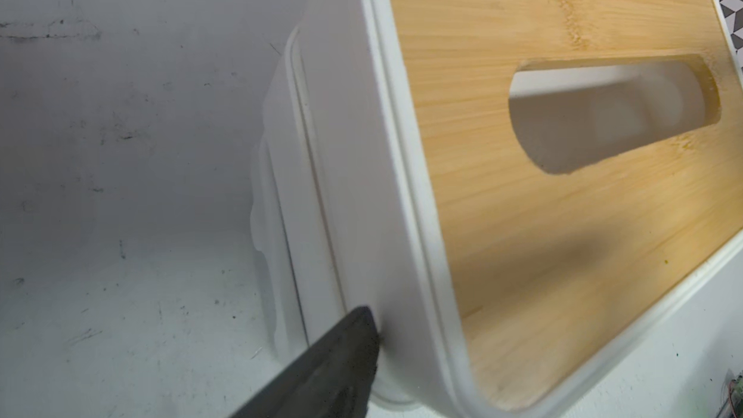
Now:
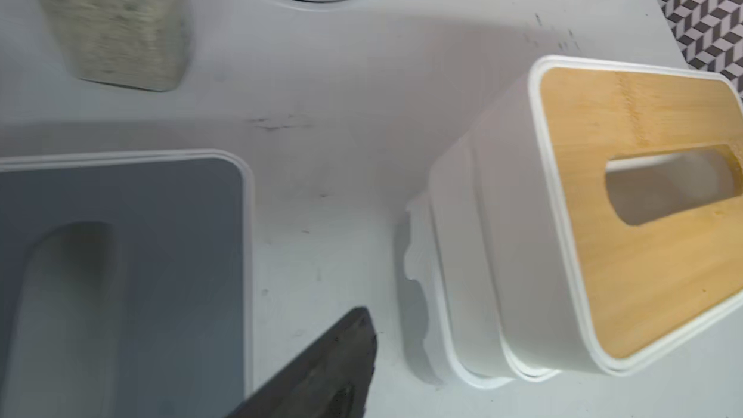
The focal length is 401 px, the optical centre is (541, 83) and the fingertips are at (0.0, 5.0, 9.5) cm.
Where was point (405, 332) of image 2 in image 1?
[267, 314]
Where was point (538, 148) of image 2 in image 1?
[368, 40]
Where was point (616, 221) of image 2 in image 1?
[528, 169]
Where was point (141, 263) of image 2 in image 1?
out of view
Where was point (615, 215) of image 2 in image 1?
[525, 159]
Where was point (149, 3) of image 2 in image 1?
out of view
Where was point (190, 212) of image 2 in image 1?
out of view
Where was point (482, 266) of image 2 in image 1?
[326, 243]
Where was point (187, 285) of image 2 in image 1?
out of view
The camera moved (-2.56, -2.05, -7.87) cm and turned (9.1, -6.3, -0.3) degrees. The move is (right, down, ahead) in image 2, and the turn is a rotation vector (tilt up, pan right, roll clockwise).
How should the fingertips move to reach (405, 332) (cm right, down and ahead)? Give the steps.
In image 1: (267, 314)
Lens distortion: small
With the camera's turn undone = (267, 314) rotated by (-9.1, 6.3, 0.3) degrees = (301, 386)
Shift in x = 301 - 405 = -104 px
Pixels from centre = 301 - 541 = -240 px
Depth = (focal length · move right - pixels from centre · move ahead) / shift = (401 · (-2.56) - (-240) · (-7.87)) / (-104) = (-1026.56 - 1888.8) / (-104) = -2915.36 / (-104) = 28.0 cm
Right of the camera ≈ -9.7 cm
Down from the camera ≈ 16.3 cm
Offset = (right, down, depth) - fingertips = (-9.7, 16.3, 28.0) - (0.0, 5.0, 9.5) = (-9.7, 11.3, 18.5) cm
Would the fingertips close on that exact spot? no
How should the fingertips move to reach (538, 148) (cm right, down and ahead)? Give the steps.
In image 1: (368, 40)
Lens distortion: small
With the camera's turn undone = (368, 40) rotated by (-9.1, 6.3, 0.3) degrees = (419, 104)
Shift in x = 419 - 538 = -119 px
Pixels from centre = 419 - 541 = -122 px
Depth = (focal length · move right - pixels from centre · move ahead) / shift = (401 · (-2.56) - (-122) · (-7.87)) / (-119) = (-1026.56 - 960.14) / (-119) = -1986.7 / (-119) = 16.7 cm
Right of the camera = (x - centre x) · depth / focal length = (538 - 541) · 16.7 / 401 = -0.1 cm
Down from the camera = (y - centre y) · depth / focal length = (148 - 83) · 16.7 / 401 = 2.7 cm
Offset = (right, down, depth) - fingertips = (-0.1, 2.7, 16.7) - (0.0, 5.0, 9.5) = (-0.1, -2.3, 7.2) cm
Would the fingertips close on that exact spot? no
